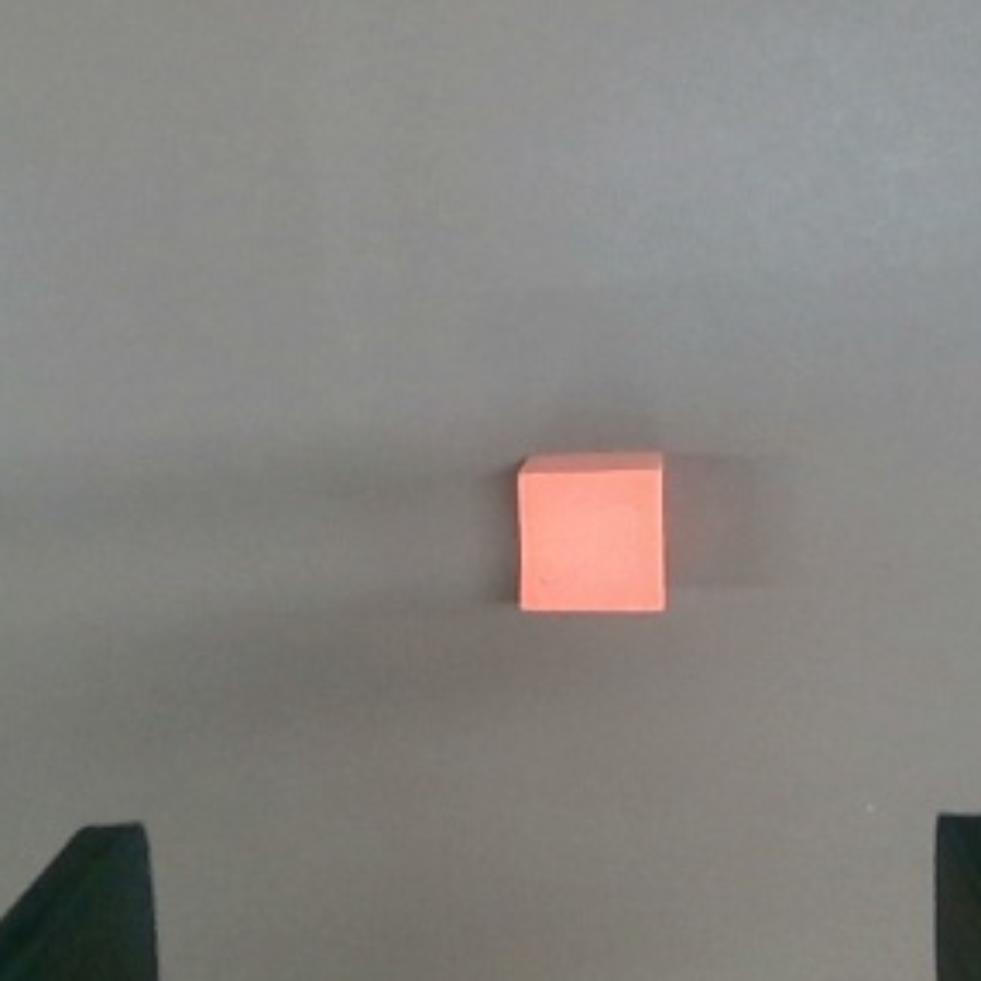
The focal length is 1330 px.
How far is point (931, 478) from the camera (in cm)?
61.7
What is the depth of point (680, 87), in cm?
60.8
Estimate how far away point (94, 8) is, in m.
0.614
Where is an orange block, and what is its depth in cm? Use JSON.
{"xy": [595, 533], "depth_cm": 55.9}
